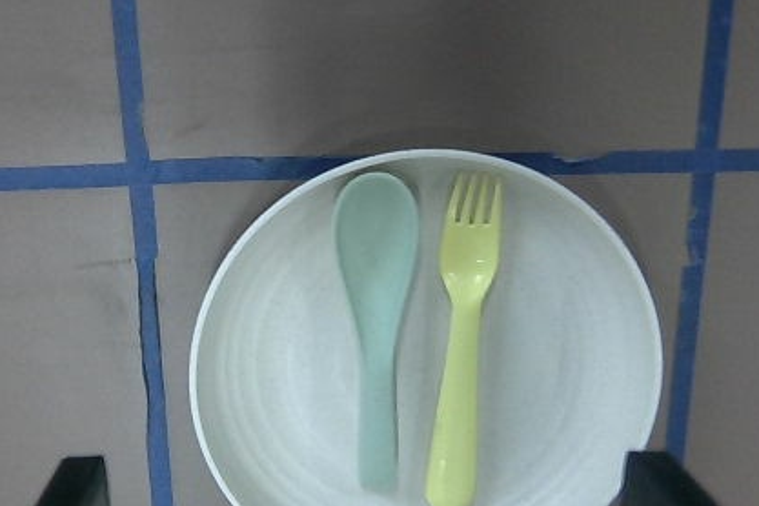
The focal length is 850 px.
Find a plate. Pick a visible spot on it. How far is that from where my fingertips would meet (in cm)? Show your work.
Where the fingertips would meet: at (363, 477), depth ≈ 15.9 cm
Plate: at (568, 363), depth ≈ 38.6 cm
Forward = object depth - fingertip depth = 38.6 - 15.9 = 22.7 cm
Right of the fingertips ≈ 10.9 cm
Down from the fingertips ≈ 0.3 cm
Straight-line distance = √(forward² + right² + down²) = √(22.7² + 10.9² + 0.3²) = 25.2 cm
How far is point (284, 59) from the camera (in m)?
0.347
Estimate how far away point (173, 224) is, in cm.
36.5
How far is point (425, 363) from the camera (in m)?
0.385
